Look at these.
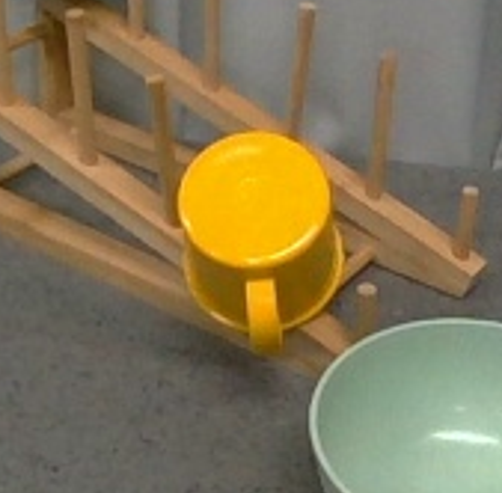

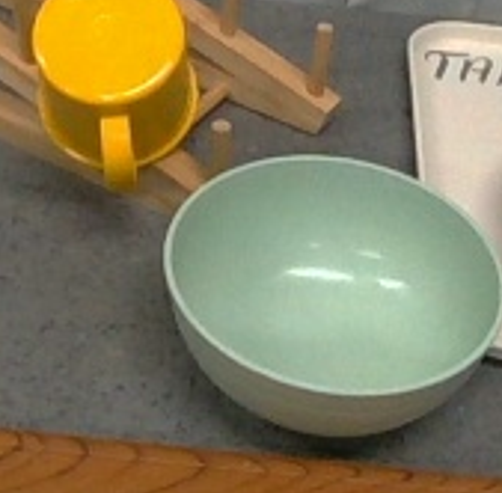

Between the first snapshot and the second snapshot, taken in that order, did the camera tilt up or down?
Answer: down
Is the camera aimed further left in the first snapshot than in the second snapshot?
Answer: yes
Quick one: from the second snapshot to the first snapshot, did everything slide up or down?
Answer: down
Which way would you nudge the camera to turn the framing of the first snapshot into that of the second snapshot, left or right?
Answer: right
